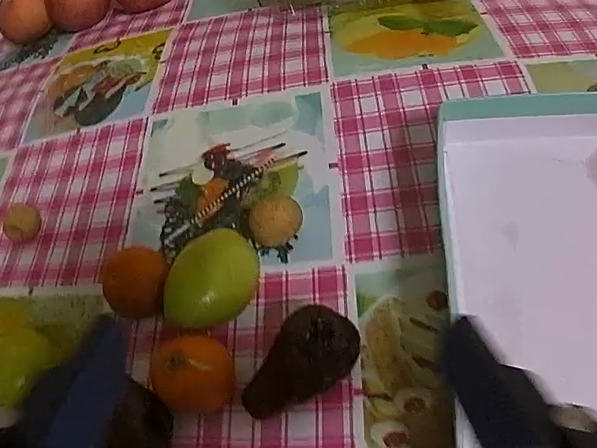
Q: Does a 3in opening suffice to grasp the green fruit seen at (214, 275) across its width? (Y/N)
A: Y
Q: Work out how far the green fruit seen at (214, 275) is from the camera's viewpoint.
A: 7.9in
